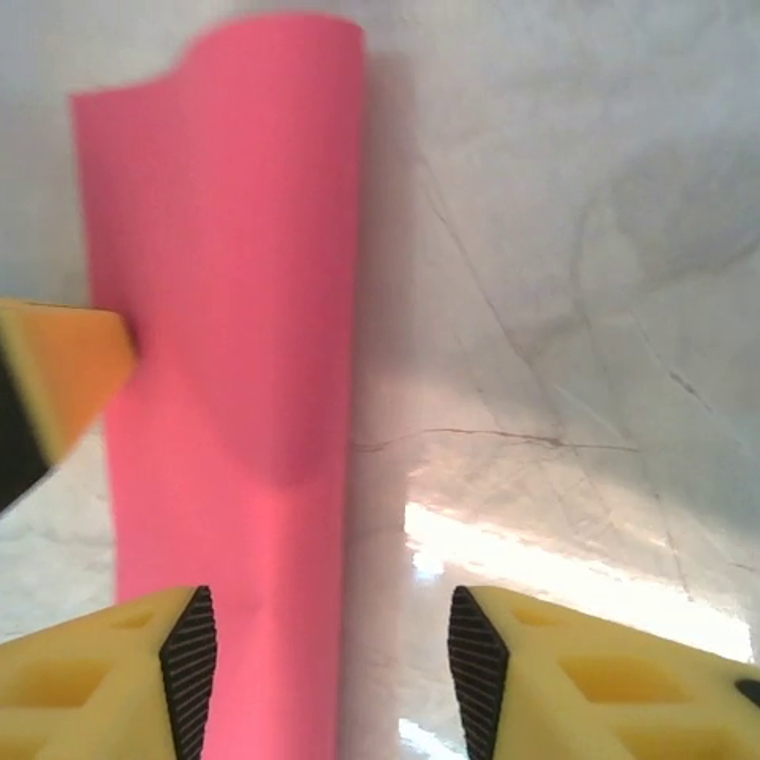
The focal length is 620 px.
Tell me how the hand must move, in its own frame, to be at the pink sheet at x=219, y=167. Answer in centimeters. Just the number. Positive means right and down and forward. (-2.1, -5.7, 5.4)
